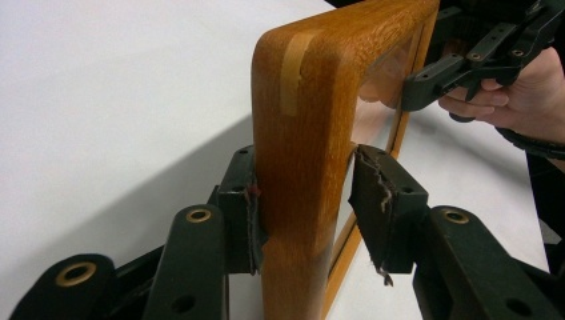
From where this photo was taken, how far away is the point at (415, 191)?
~2.7 in
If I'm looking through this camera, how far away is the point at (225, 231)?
~2.9 in
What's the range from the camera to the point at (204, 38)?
~10.4 in
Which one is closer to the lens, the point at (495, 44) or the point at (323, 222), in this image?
the point at (323, 222)
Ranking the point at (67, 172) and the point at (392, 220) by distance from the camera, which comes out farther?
the point at (67, 172)
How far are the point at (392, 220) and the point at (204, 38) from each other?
~9.9 in
